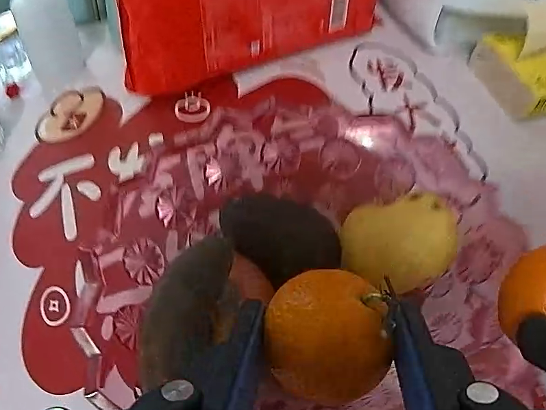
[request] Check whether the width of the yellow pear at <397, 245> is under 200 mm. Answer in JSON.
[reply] {"value": true}
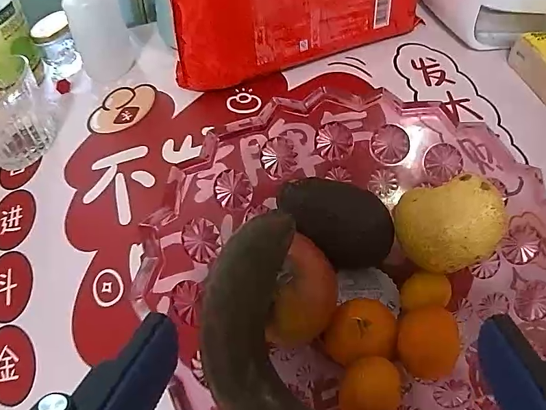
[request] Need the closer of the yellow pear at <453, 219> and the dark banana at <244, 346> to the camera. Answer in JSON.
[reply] {"value": "dark banana"}
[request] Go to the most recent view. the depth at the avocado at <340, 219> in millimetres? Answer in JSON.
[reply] {"value_mm": 261}
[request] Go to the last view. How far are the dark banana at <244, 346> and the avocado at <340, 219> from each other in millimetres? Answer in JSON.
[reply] {"value_mm": 106}
